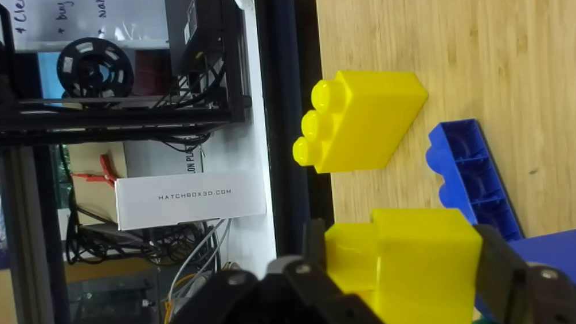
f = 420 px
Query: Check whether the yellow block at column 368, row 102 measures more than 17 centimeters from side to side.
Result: No.
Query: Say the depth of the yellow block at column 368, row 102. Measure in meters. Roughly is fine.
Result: About 0.35 meters.
